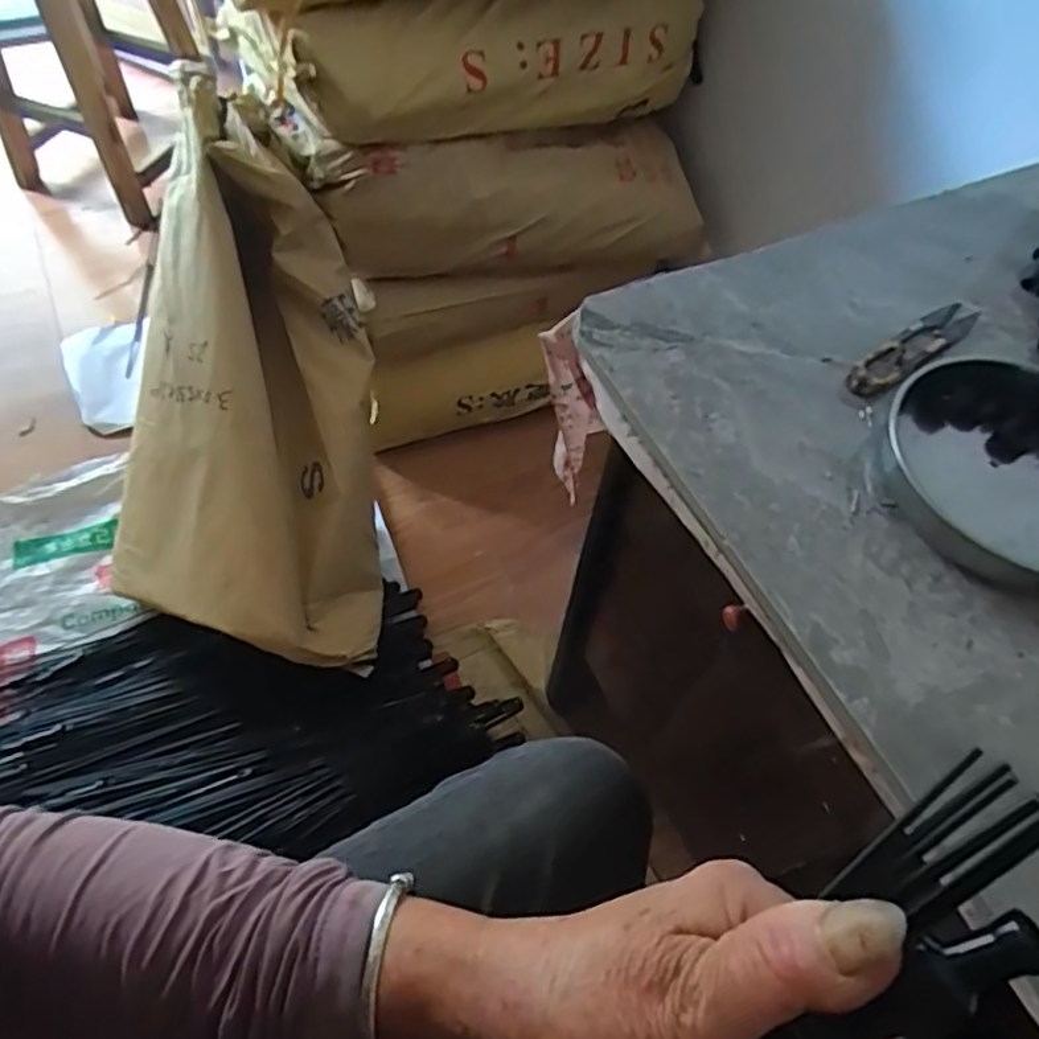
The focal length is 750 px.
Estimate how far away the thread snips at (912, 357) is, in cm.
45.7
